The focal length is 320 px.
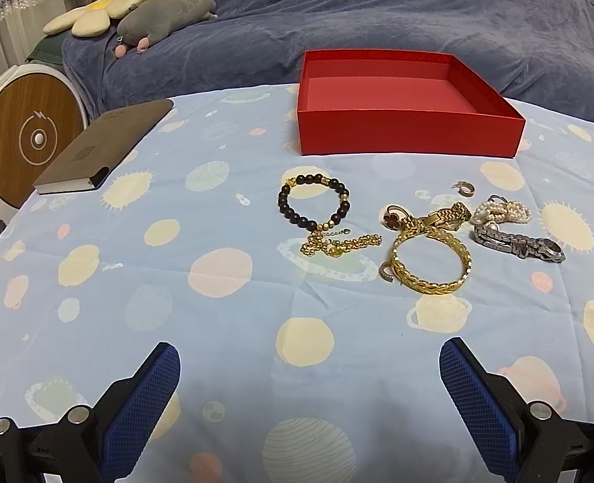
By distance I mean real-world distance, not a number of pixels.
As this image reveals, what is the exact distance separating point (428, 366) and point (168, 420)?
15.6 centimetres

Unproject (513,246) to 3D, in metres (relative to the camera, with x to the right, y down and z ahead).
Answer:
(0.168, 0.002, 0.213)

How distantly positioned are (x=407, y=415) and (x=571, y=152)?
1.307 feet

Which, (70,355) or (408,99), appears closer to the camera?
(70,355)

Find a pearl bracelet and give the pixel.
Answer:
(503, 211)

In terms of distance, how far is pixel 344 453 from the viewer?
14.0 cm

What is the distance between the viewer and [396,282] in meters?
0.209

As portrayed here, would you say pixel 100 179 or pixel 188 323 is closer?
pixel 188 323

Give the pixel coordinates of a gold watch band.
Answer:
(441, 216)

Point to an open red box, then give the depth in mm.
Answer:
[407,126], 286 mm

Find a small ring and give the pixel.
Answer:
(461, 187)

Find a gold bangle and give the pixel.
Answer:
(430, 260)

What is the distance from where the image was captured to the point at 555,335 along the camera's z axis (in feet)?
0.529

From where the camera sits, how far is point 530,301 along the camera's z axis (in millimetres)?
182

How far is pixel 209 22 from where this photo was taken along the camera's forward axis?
3.250 feet

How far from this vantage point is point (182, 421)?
0.519 ft

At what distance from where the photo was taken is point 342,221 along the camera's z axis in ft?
0.829

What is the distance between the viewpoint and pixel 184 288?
8.84 inches

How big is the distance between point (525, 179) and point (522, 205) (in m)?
0.057

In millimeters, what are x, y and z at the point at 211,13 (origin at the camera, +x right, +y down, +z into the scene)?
(-370, -963, 1092)

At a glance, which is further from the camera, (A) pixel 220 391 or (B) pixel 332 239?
(B) pixel 332 239

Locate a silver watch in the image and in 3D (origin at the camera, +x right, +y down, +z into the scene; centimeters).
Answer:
(519, 244), at (17.4, 0.0, 21.1)

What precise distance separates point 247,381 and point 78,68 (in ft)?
4.084
